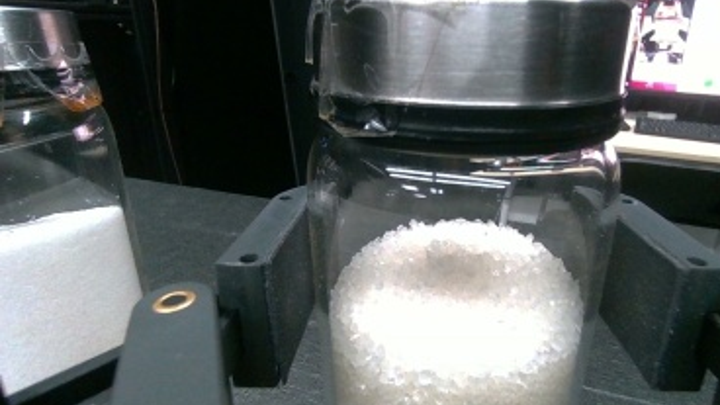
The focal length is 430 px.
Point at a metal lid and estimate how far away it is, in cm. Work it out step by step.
Position in the image: (42, 44)
Endpoints: (45, 10), (45, 67)
Size in the image = 67 - 10 = 57 px
Actual size ≈ 1.4 cm
Depth = focal length · actual size / size in the image = 430 · 1.4 / 57 = 10.6 cm
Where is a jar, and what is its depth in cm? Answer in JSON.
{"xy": [71, 286], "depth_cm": 12.2}
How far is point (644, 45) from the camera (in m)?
1.627
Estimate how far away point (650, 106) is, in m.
1.716
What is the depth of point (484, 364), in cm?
7.6
